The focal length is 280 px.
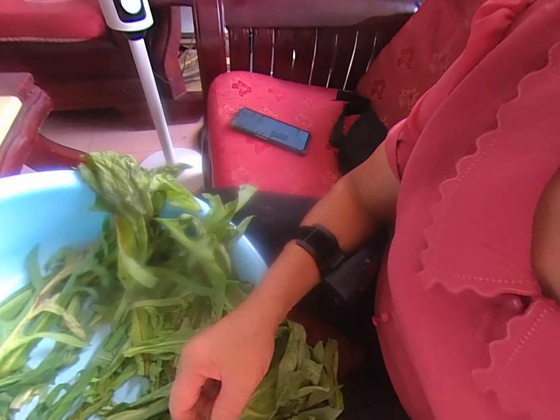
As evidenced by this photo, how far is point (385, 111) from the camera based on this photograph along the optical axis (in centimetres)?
69.5

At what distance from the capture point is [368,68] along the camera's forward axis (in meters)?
0.797

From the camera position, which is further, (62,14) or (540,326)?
(62,14)

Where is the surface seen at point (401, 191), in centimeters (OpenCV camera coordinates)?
(11.4, -1.8, 26.6)

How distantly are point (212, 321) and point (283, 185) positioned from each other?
26.5 cm

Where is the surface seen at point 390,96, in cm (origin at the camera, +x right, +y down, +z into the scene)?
(26.9, -27.6, 69.0)

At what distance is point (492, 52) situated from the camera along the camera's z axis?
185mm

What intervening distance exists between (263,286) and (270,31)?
656mm

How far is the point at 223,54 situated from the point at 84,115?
72.6 centimetres

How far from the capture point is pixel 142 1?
64.5cm

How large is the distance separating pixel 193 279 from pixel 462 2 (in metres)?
0.748

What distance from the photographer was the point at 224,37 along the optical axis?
0.673 m

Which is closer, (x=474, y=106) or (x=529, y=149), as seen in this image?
(x=529, y=149)

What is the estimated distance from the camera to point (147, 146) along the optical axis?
117.9 centimetres

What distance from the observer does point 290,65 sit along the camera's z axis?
0.836 meters

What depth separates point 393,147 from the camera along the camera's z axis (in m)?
0.288

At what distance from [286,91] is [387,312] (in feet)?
1.918

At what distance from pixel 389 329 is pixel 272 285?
13.5 cm

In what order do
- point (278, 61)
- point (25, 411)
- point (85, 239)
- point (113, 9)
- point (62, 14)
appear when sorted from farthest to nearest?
point (62, 14) → point (278, 61) → point (113, 9) → point (85, 239) → point (25, 411)

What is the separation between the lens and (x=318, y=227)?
0.323 m

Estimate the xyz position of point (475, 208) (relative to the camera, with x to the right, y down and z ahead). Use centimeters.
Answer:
(12.6, -0.1, 18.3)

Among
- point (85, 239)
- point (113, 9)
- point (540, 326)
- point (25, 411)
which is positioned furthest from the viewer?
point (113, 9)

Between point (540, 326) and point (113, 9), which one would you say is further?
point (113, 9)
